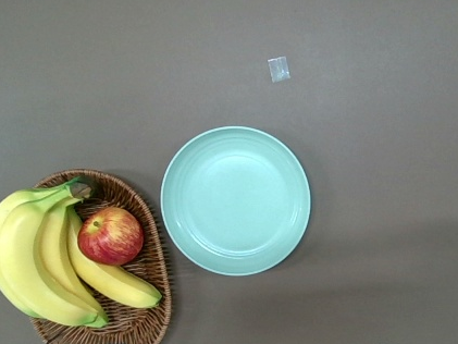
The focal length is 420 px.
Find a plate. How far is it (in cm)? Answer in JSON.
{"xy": [236, 200], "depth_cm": 56.9}
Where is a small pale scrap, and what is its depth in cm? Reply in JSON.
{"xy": [279, 69], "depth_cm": 55.4}
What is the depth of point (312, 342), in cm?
59.1
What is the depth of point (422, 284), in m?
0.57
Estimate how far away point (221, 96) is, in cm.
56.2
